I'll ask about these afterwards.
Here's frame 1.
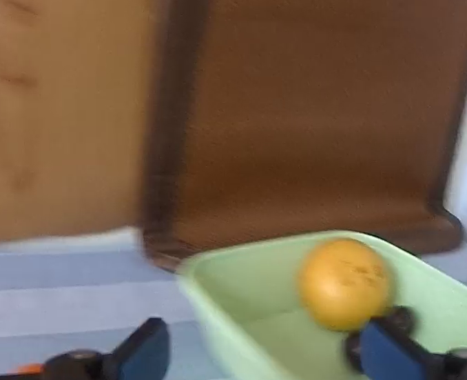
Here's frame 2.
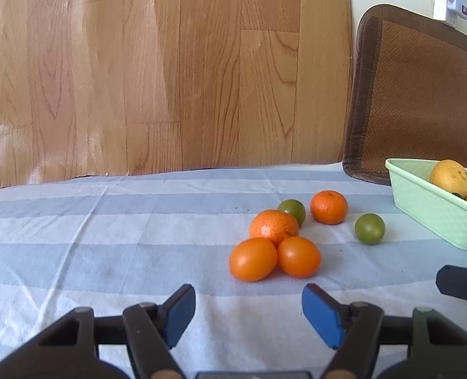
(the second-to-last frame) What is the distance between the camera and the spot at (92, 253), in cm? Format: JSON {"answer_cm": 42.2}
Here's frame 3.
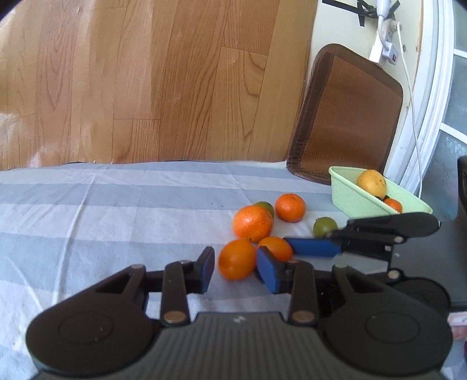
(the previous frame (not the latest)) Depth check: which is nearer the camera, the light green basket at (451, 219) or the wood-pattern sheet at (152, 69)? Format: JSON {"answer": "light green basket"}
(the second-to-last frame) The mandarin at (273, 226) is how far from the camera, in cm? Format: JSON {"answer_cm": 22.0}
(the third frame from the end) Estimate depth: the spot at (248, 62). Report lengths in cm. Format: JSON {"answer_cm": 41.9}
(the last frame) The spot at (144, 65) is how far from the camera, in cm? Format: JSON {"answer_cm": 28.9}
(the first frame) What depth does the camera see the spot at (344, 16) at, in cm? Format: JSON {"answer_cm": 43.4}
